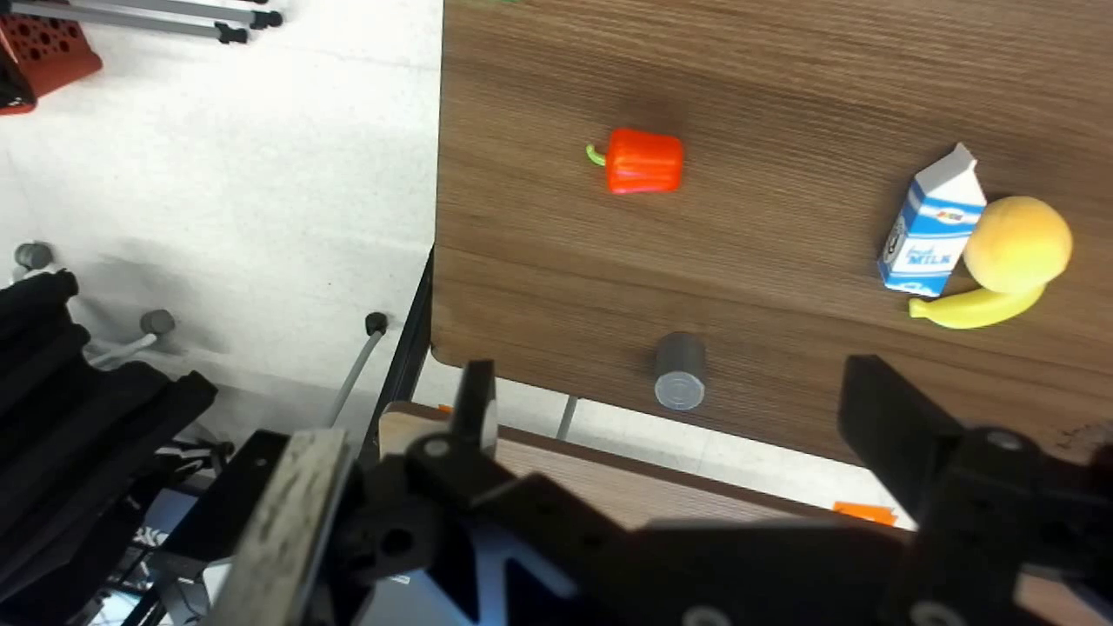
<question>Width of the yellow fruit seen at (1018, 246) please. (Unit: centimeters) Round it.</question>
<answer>roughly 6 centimeters</answer>
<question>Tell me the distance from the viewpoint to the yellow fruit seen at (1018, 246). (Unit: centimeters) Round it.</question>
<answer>roughly 42 centimeters</answer>
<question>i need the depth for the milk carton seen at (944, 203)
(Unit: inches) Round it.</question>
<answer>roughly 17 inches</answer>
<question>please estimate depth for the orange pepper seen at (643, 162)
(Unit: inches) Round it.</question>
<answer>roughly 19 inches</answer>
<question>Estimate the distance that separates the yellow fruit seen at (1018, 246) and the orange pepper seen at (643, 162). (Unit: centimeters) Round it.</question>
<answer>roughly 26 centimeters</answer>
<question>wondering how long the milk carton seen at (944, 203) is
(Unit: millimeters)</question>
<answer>roughly 104 millimeters</answer>
